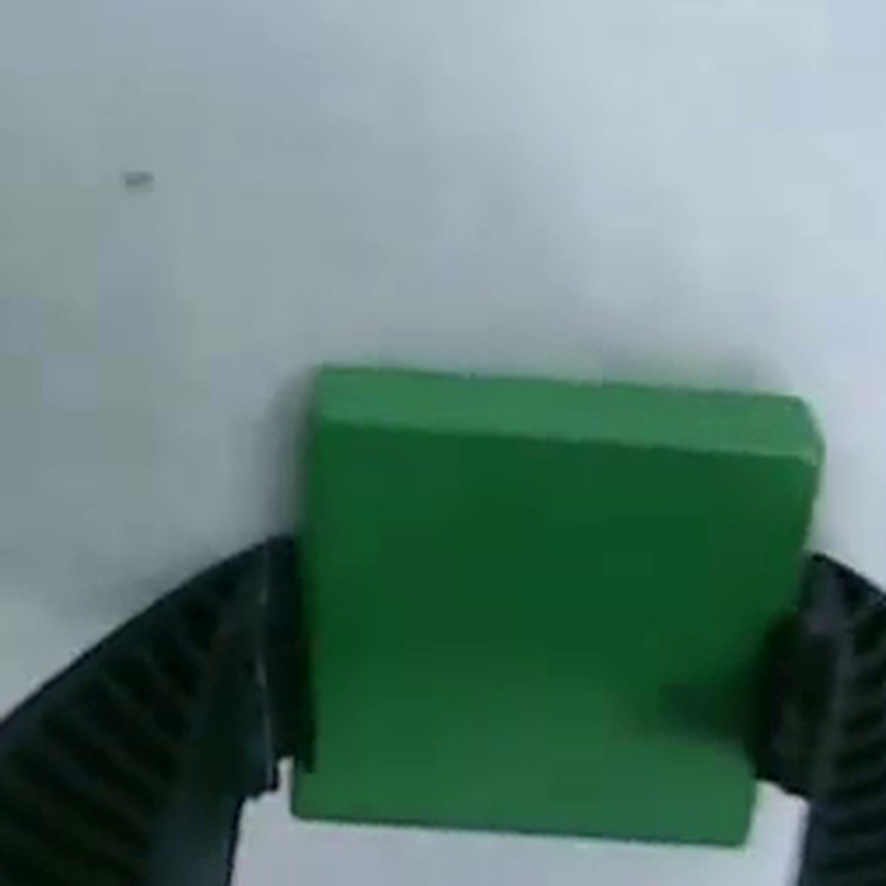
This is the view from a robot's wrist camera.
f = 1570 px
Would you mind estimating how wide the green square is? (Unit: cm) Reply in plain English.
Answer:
Close to 3.7 centimetres.
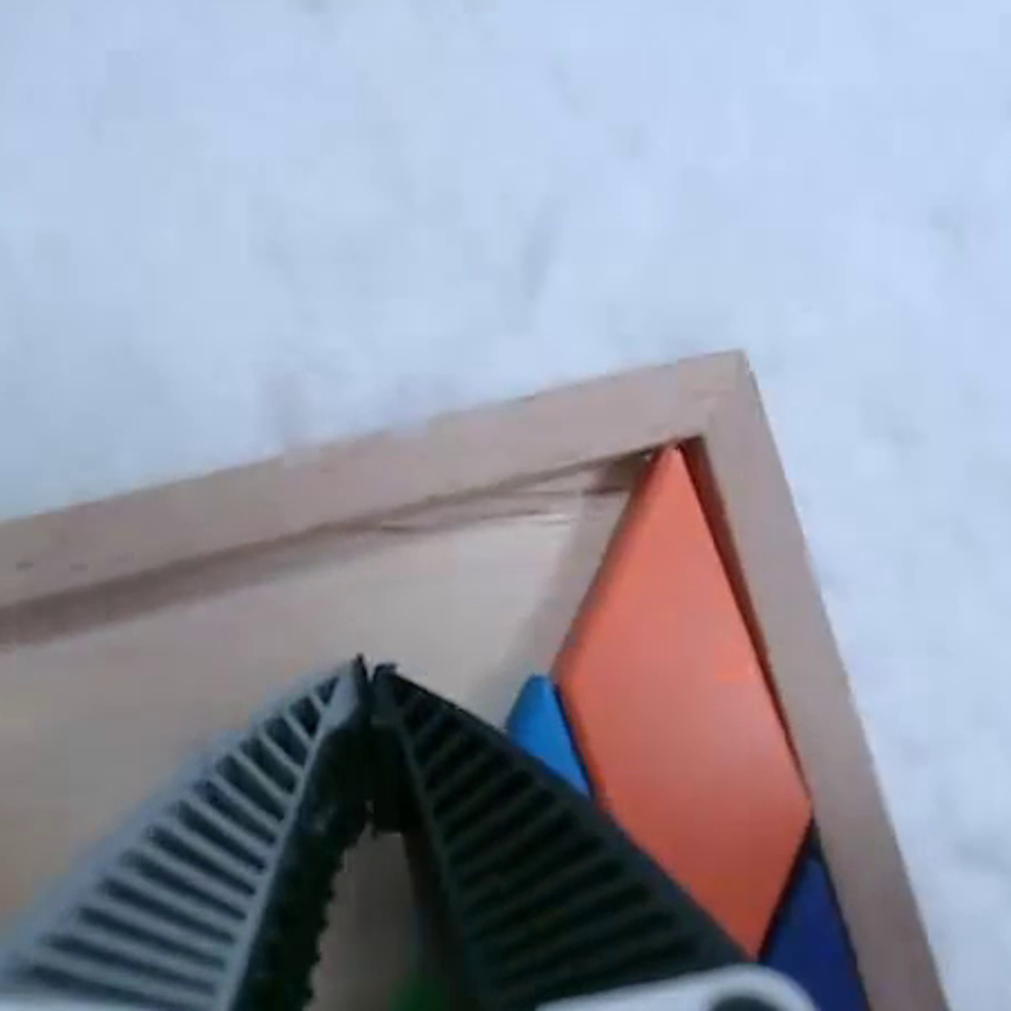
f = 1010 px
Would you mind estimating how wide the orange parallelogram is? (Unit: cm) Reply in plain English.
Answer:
Close to 2.6 centimetres.
